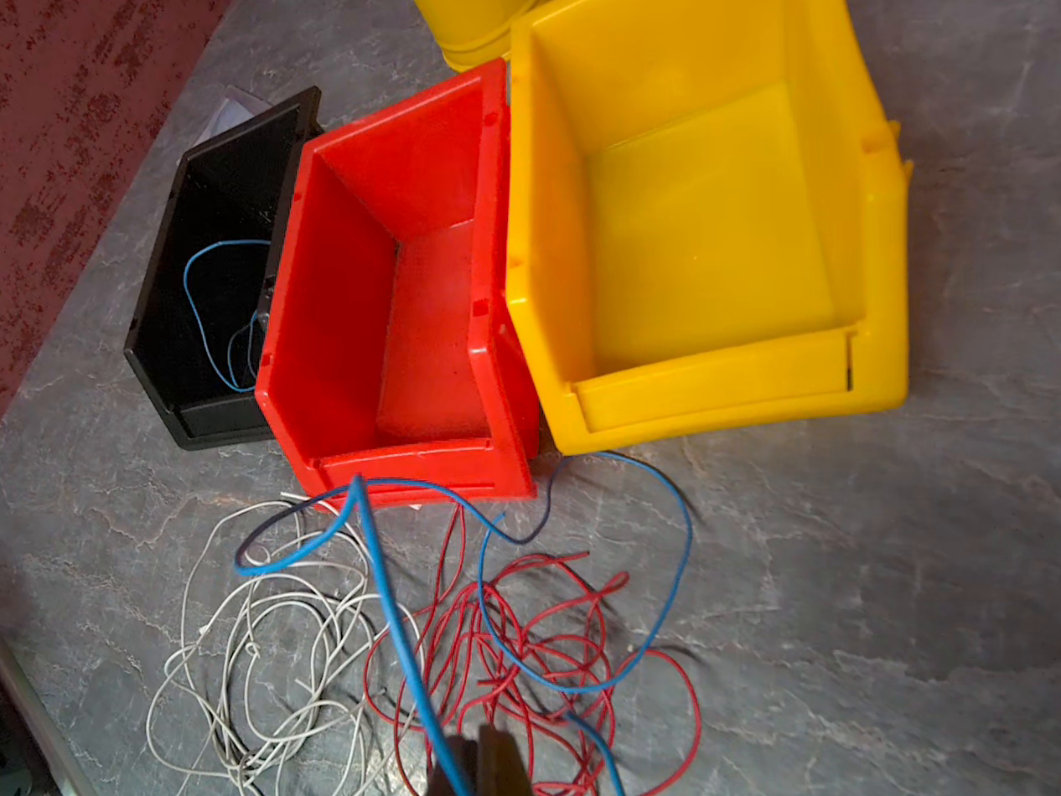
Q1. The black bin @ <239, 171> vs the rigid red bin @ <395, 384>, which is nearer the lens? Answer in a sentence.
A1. Depth-wise, of the black bin @ <239, 171> and the rigid red bin @ <395, 384>, the nearer is the rigid red bin.

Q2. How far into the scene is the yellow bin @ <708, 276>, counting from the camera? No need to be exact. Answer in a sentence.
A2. Seen from the camera, the yellow bin @ <708, 276> lies at a depth of 26 centimeters.

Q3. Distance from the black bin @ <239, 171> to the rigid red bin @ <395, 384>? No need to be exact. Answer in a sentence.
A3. The Euclidean distance from the rigid red bin @ <395, 384> to the black bin @ <239, 171> measures 18 centimeters.

